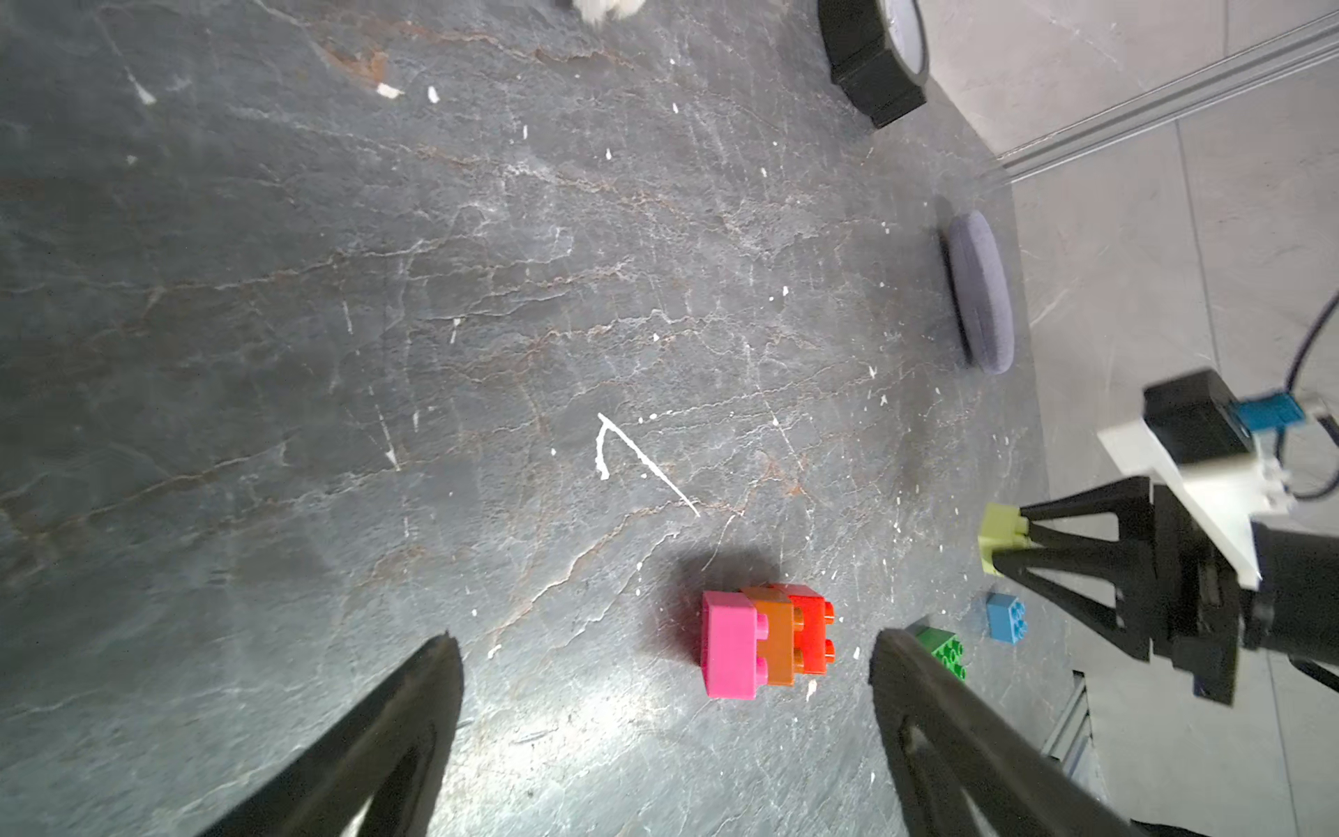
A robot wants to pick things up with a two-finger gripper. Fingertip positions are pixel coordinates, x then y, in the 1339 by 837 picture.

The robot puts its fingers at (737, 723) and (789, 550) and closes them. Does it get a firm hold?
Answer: Yes

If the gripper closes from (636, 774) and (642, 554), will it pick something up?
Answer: No

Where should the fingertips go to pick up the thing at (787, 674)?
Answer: [[742, 538], [748, 715]]

